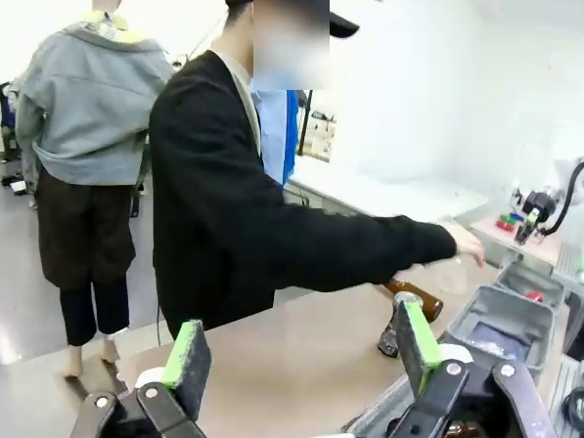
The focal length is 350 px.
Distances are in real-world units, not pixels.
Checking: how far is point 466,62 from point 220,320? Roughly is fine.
It comes to 325 cm.

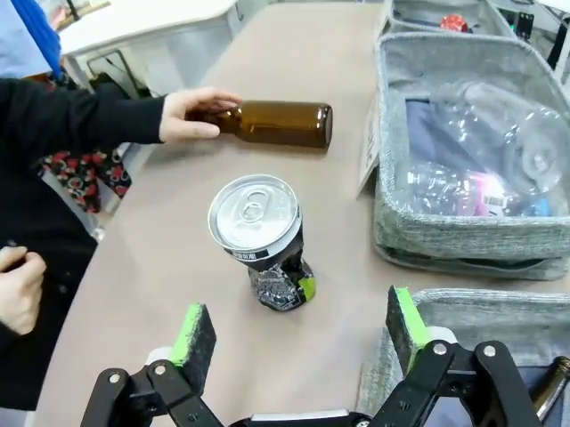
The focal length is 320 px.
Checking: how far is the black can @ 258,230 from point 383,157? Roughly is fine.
It comes to 13 cm.

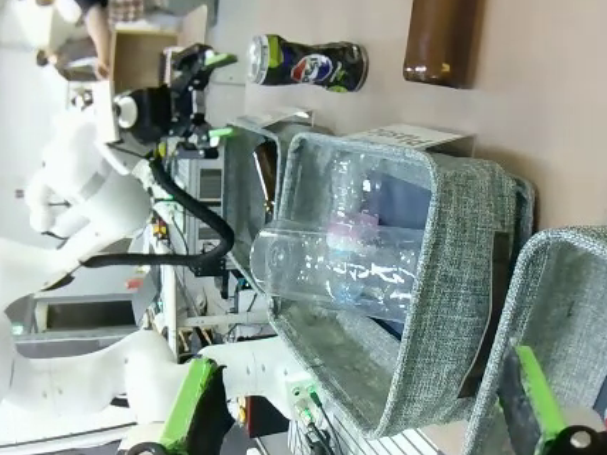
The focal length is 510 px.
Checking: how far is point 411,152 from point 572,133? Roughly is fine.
It comes to 12 cm.

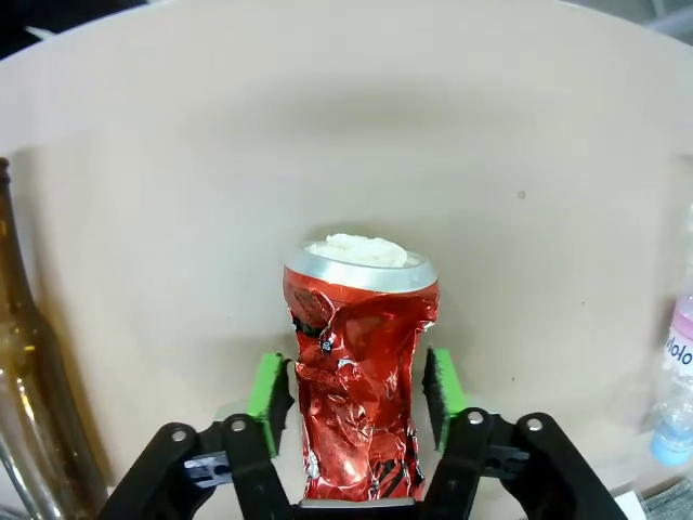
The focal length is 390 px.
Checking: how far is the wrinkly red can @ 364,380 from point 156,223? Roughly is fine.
It comes to 11 cm.

